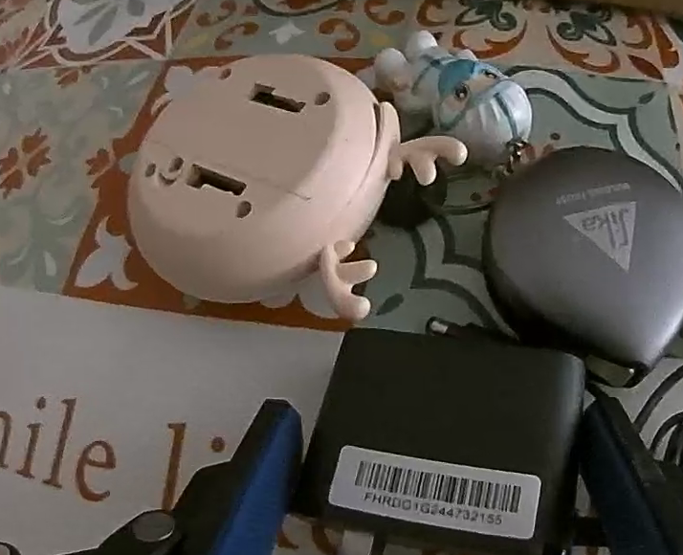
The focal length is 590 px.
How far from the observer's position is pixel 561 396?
0.10 metres

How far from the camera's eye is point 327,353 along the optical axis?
15.0cm

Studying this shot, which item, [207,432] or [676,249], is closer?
[676,249]

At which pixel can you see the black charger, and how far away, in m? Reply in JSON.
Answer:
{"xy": [447, 452], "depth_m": 0.103}

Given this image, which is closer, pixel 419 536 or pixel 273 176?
pixel 419 536

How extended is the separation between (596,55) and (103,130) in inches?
7.13

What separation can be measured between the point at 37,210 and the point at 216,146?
92mm

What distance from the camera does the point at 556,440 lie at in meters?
0.10

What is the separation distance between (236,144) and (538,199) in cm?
7.3

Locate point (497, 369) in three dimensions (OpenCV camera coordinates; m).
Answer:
(0.029, 0.018, 0.108)

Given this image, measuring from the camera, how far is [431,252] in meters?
0.16

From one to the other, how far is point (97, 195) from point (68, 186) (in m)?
0.01

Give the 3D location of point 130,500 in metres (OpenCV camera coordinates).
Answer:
(-0.056, 0.057, 0.139)

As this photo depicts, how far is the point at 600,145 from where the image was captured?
0.545 ft

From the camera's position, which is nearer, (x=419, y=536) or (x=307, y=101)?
(x=419, y=536)

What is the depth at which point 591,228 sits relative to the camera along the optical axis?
123 mm

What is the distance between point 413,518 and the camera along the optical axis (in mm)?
98

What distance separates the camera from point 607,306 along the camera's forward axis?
4.59 inches
